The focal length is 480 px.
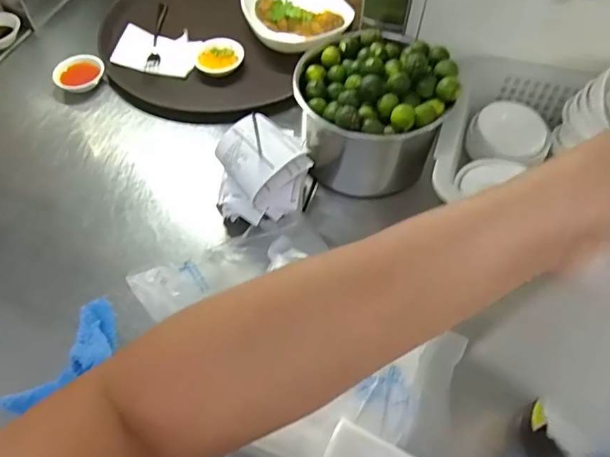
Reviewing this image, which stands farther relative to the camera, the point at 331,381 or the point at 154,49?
the point at 154,49

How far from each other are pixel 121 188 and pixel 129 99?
17.1cm

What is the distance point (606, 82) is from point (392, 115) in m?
0.220

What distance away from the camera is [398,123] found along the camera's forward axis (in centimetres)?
50.4

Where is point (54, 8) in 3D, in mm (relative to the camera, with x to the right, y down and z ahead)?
(-450, -395, 809)

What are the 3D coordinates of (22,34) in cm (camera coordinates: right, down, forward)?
(-48.5, -33.3, 77.0)

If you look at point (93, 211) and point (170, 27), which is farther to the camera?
point (170, 27)

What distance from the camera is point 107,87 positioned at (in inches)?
27.44

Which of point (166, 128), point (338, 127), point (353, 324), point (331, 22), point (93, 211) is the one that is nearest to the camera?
point (353, 324)

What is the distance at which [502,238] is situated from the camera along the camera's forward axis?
20.7 cm

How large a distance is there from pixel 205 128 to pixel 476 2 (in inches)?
14.54

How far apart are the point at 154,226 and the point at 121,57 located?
1.057 ft

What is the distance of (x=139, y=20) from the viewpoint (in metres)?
0.767

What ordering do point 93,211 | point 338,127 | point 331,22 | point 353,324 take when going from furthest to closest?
point 331,22, point 93,211, point 338,127, point 353,324

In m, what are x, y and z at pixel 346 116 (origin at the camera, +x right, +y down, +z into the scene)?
(0.040, -0.115, 0.494)

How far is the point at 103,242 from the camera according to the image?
22.13 inches

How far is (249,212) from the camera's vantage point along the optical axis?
0.529 meters

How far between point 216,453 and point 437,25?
1.763ft

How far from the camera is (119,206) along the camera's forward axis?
0.574 meters

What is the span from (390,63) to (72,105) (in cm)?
45.7

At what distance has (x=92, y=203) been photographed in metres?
0.569

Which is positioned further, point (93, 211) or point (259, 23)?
point (259, 23)

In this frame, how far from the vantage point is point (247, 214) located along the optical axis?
0.531 m
